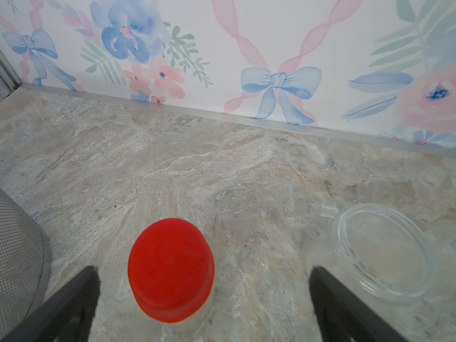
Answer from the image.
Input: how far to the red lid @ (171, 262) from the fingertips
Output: 9.1 cm.
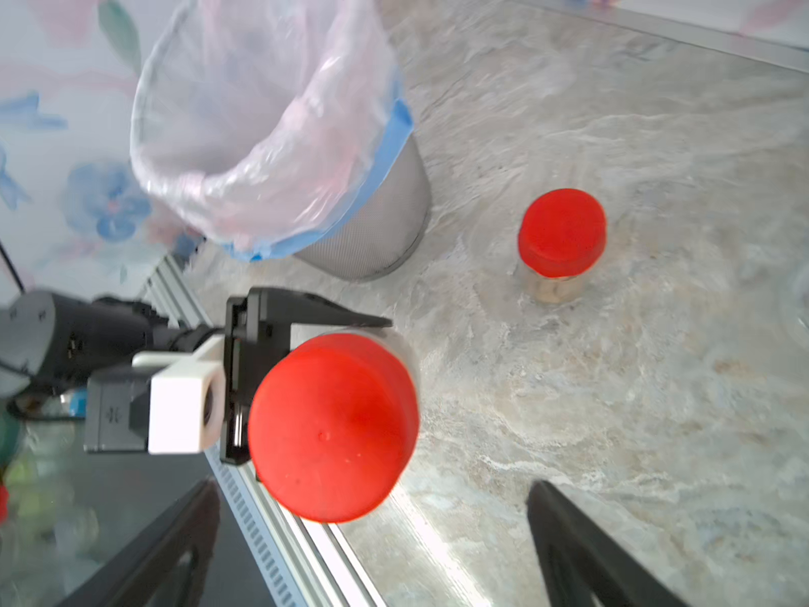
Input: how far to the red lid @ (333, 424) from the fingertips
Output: 3.5 cm.
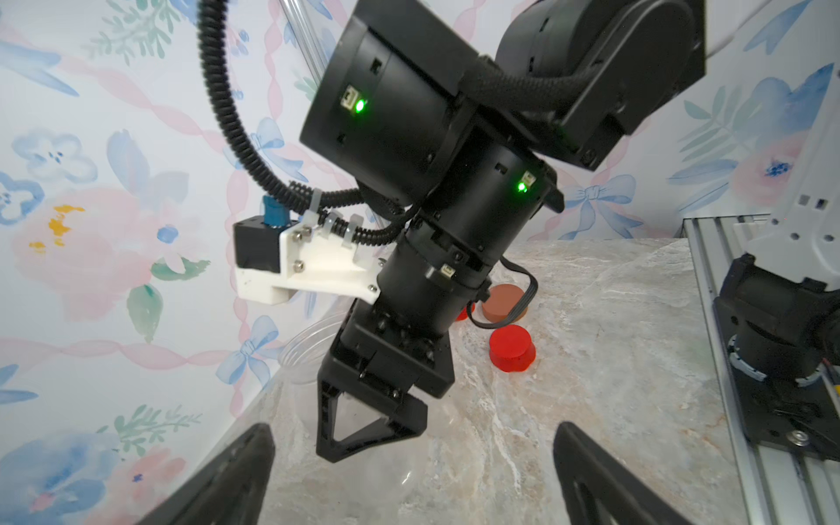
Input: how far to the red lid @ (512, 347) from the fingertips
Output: 39.6 cm.
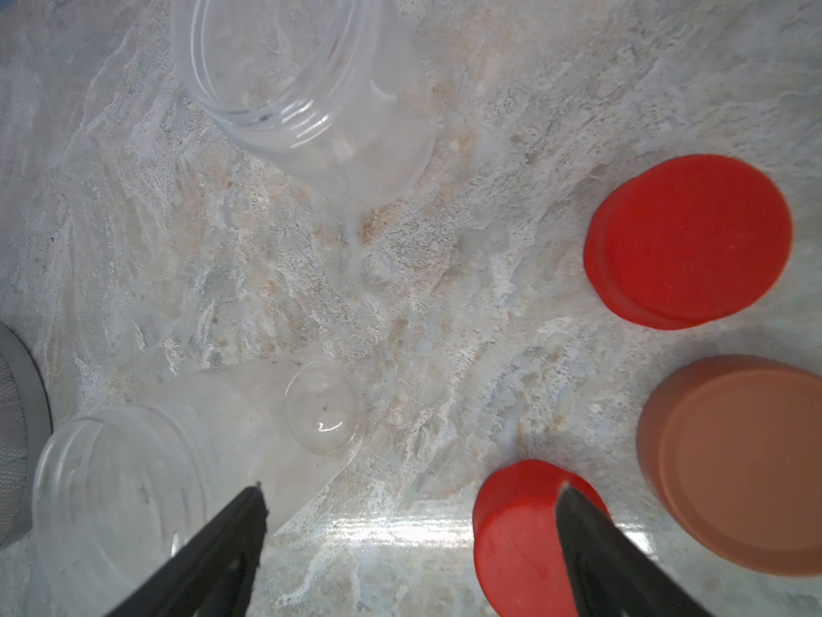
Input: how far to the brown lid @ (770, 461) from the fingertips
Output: 15.3 cm.
